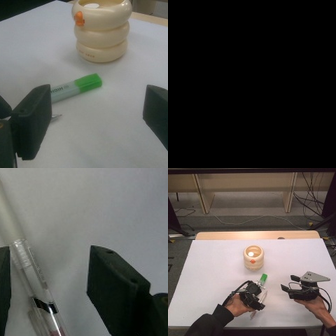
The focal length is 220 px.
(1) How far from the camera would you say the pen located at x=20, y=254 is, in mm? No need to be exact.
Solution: roughly 115 mm
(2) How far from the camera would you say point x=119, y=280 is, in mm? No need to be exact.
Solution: roughly 81 mm
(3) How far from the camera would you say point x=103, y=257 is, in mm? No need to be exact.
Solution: roughly 94 mm
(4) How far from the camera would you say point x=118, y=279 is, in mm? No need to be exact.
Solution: roughly 81 mm
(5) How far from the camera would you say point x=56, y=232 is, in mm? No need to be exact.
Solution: roughly 134 mm
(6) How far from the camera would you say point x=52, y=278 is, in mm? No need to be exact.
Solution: roughly 129 mm
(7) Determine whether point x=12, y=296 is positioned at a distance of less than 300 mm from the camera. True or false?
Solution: true
